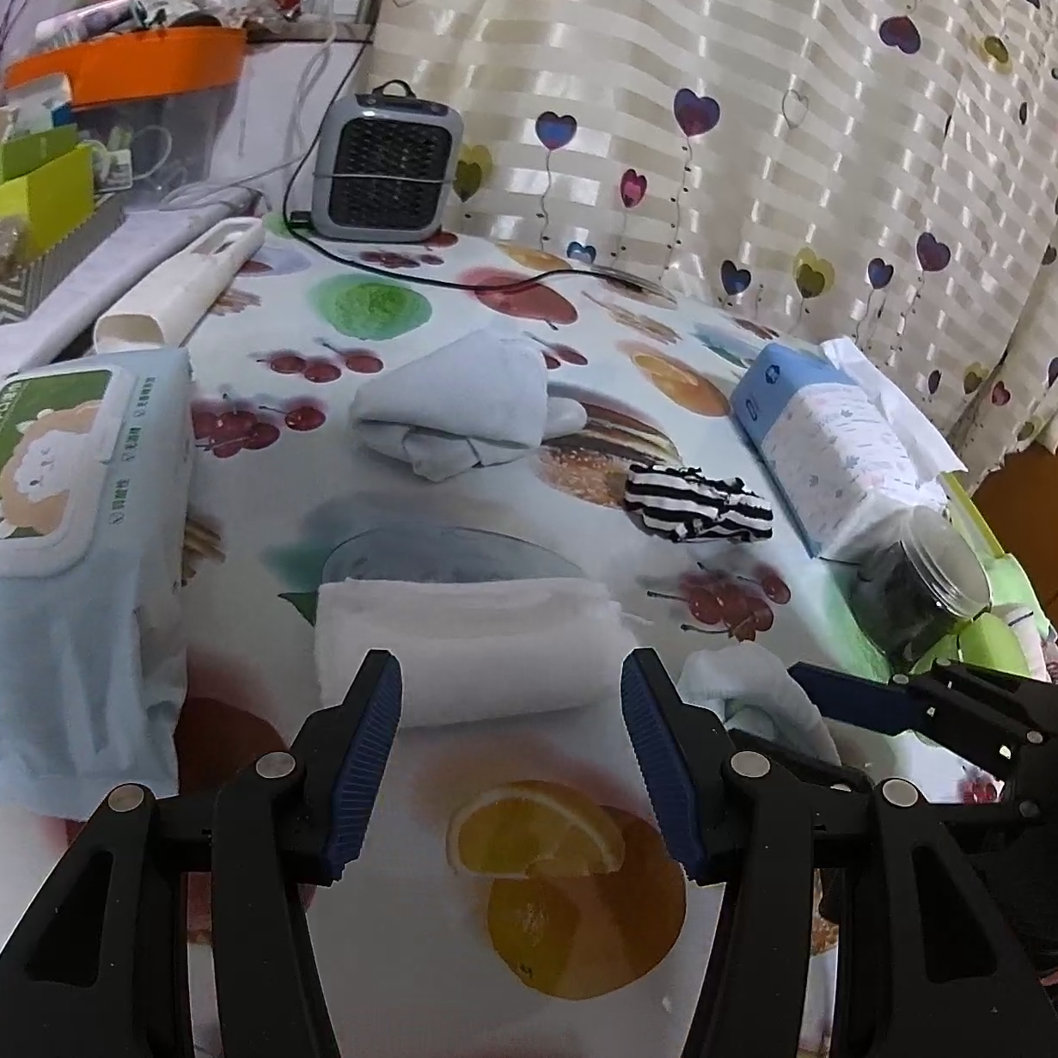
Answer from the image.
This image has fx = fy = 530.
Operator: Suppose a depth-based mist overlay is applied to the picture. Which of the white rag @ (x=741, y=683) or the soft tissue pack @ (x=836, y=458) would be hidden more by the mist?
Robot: the soft tissue pack
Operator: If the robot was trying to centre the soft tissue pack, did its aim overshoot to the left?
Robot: yes
